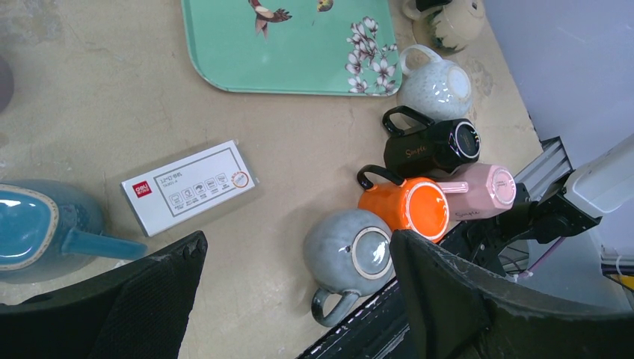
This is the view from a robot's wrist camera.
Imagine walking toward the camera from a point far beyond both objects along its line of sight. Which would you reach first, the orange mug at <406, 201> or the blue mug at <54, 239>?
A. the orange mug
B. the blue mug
A. the orange mug
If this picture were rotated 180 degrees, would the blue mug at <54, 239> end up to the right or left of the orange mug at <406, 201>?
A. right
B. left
A. right
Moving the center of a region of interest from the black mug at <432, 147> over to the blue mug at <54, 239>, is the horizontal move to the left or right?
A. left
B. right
A. left
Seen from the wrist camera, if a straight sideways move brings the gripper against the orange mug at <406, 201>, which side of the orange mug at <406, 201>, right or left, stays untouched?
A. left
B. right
B. right
